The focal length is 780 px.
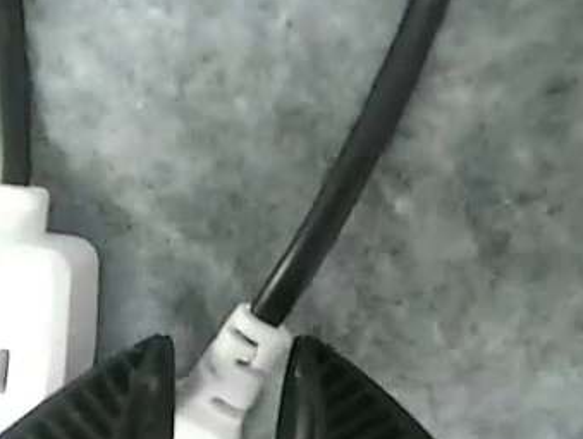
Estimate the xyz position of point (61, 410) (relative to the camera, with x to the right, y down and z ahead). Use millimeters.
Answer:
(-31, 26, 104)

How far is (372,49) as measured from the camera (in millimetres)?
120

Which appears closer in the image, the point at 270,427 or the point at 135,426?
the point at 135,426

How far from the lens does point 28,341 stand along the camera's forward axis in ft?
0.39

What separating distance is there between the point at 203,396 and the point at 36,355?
0.095 ft

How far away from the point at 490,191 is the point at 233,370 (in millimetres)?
50

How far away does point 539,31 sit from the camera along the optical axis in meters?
0.12

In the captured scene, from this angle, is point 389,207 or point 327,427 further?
point 389,207

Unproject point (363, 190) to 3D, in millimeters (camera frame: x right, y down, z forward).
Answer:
(11, -5, 125)

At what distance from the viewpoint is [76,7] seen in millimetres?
123

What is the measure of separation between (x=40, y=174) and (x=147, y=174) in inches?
0.75

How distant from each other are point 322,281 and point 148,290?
0.03 metres

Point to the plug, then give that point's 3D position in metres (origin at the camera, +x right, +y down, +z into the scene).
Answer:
[203,432], at (-0.015, 0.036, 0.130)

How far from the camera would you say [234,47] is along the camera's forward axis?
121mm

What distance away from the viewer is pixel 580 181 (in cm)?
12.4

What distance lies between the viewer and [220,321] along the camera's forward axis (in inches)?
5.23

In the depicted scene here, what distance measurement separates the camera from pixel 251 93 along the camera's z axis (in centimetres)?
12.3
